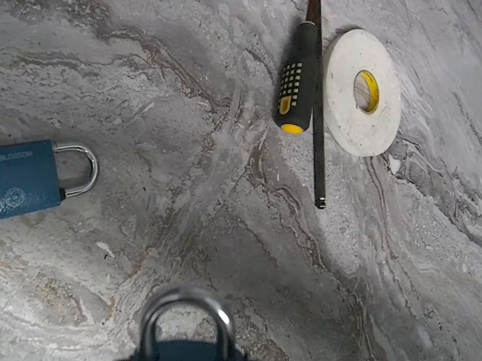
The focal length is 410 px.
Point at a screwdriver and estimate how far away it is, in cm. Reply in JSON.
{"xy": [300, 89], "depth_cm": 33.7}
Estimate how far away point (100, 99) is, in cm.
26.9
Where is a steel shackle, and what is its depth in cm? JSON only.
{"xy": [183, 293], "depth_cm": 8.6}
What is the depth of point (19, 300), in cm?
23.3
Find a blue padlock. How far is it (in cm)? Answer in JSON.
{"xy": [25, 178], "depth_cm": 22.7}
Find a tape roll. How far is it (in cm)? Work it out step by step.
Position in the image: (360, 122)
Endpoints: (362, 30), (362, 156)
Span in pixels = 156 - 30 = 126 px
Physical span ≈ 12.0 cm
Depth = focal length · physical span / span in pixels = 410 · 12.0 / 126 = 39.0 cm
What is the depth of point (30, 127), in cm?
24.4
